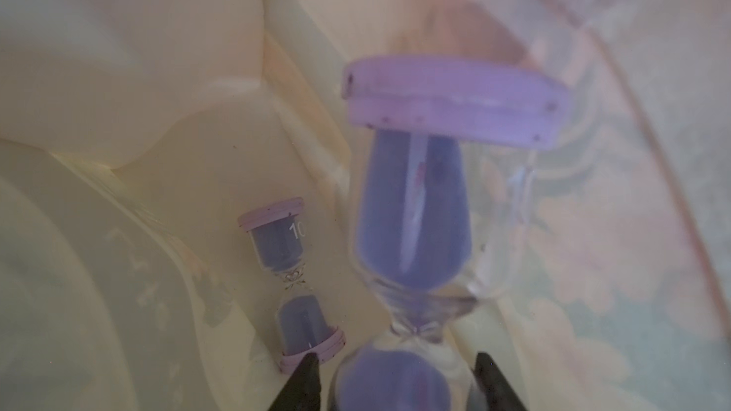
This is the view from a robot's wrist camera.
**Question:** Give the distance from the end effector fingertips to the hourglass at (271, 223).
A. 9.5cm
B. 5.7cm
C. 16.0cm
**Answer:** C

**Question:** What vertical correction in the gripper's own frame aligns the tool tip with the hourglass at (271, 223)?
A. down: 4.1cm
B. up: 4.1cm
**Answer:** A

